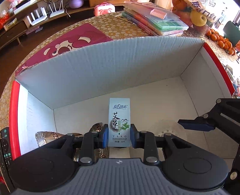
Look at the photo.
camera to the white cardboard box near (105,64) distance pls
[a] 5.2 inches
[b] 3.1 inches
[a]
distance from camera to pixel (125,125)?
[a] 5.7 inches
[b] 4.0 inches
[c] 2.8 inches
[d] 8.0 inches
[a]
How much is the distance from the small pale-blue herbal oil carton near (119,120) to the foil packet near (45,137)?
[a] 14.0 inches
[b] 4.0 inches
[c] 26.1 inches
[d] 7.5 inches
[b]
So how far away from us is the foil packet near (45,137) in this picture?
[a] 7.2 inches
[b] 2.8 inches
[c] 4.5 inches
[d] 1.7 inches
[c]
